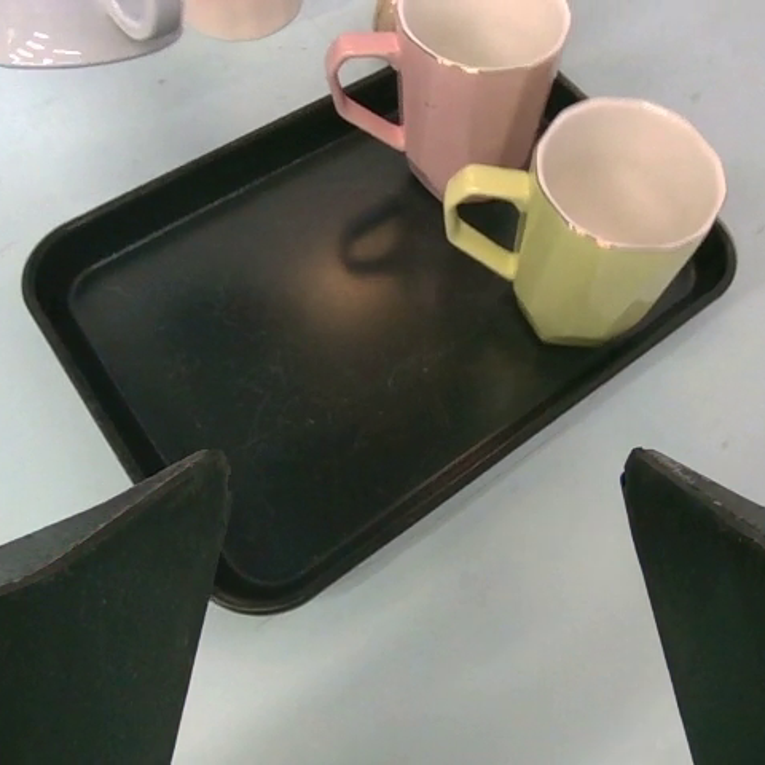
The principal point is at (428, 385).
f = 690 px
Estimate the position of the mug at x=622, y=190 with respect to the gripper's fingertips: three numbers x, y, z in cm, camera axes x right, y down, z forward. (9.3, -11.0, 17.6)
